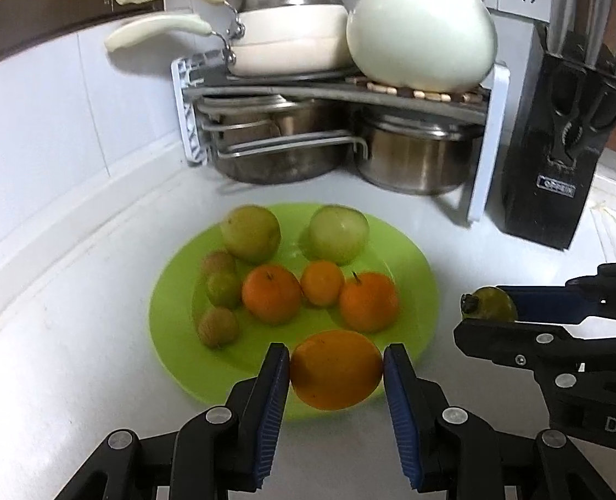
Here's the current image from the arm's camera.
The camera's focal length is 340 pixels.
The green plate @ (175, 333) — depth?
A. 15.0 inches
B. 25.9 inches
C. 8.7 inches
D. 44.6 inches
C.
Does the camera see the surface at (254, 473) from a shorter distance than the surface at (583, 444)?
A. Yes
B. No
A.
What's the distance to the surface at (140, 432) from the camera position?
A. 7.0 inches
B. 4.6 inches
A.
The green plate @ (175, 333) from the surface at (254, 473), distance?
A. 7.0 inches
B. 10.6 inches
A.
